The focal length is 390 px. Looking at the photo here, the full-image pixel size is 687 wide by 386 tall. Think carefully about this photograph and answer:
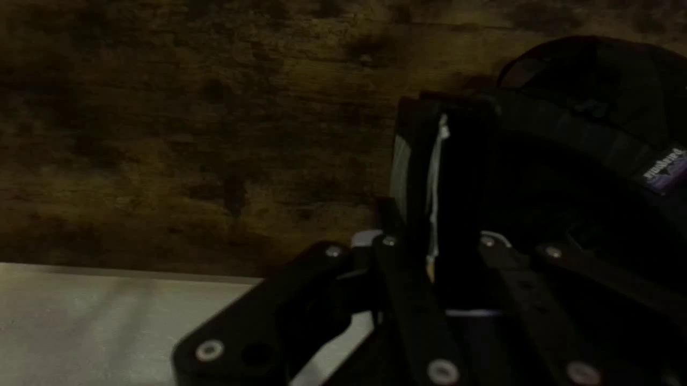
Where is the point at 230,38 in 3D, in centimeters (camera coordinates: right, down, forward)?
(-11.8, -15.8, 40.1)

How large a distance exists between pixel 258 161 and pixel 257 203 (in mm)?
51

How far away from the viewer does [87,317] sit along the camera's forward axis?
430mm

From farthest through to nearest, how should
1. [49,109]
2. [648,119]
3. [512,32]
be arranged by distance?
[49,109] > [512,32] > [648,119]

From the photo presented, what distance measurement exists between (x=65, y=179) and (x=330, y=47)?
33.6 centimetres

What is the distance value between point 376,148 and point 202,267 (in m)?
0.26

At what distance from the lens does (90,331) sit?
41.5 cm

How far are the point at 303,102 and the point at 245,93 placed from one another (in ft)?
0.20

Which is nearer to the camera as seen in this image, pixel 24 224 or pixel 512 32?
pixel 512 32

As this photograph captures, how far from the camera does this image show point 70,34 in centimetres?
40.3

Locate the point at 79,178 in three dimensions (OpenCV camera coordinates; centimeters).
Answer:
(-30.5, -1.8, 45.0)

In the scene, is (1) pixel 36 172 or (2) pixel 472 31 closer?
(2) pixel 472 31

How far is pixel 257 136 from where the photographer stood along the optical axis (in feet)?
1.42

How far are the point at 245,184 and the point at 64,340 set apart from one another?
0.790 feet

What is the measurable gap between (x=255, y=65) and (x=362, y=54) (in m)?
0.11

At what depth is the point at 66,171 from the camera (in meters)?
0.45

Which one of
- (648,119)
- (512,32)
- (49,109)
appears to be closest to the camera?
(648,119)

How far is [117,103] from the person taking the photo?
42.3 cm

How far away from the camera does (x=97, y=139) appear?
0.44m

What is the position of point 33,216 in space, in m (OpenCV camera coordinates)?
(-0.369, 0.027, 0.466)

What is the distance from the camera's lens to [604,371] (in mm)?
70

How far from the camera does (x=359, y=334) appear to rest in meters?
0.44

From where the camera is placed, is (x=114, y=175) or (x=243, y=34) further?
(x=114, y=175)
